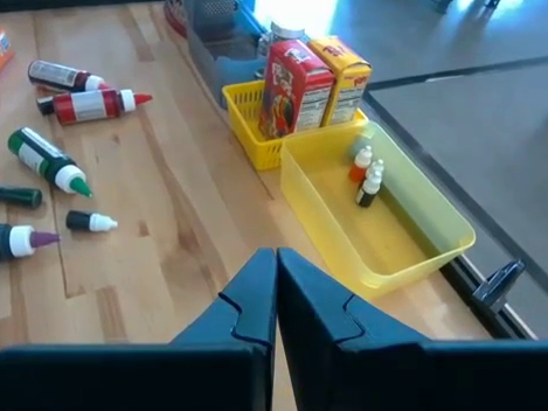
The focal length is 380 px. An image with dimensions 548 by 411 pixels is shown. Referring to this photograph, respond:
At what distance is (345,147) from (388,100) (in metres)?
1.801

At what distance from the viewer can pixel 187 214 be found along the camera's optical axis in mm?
404

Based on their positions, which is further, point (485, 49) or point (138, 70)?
point (485, 49)

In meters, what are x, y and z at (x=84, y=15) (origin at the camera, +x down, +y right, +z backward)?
(-0.333, -0.332, -0.635)

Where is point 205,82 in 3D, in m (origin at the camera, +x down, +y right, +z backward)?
(-0.185, -0.104, -0.561)

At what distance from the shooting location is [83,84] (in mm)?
473

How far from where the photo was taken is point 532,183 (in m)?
1.862

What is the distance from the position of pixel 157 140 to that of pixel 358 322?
0.446 metres

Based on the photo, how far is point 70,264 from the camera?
34.5 cm

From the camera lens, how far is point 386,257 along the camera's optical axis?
1.346 feet

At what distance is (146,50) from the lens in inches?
23.39

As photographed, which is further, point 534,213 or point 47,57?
point 534,213

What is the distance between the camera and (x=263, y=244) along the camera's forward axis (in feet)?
1.301

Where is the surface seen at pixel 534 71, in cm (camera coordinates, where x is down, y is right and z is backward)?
(-87.4, 169.6, -257.3)

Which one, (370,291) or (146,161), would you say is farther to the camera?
(146,161)

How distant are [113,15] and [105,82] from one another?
24.7 cm

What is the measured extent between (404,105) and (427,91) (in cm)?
24.1

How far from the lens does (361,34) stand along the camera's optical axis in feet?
8.509

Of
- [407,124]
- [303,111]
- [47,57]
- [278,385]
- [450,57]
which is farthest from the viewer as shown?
[450,57]

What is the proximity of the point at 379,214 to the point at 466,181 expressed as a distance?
1.556m

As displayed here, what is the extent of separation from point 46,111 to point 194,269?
0.291 meters

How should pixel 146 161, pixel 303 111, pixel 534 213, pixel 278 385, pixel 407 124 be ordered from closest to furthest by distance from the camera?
pixel 278 385
pixel 303 111
pixel 146 161
pixel 534 213
pixel 407 124

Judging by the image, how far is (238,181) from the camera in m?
0.446
